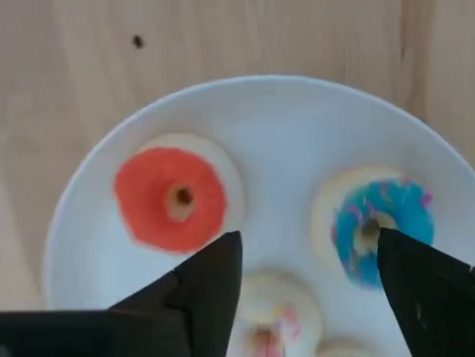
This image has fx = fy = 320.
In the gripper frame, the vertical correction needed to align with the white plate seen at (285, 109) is 1.5 inches up.
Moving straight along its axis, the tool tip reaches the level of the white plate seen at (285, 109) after 1.5 inches.
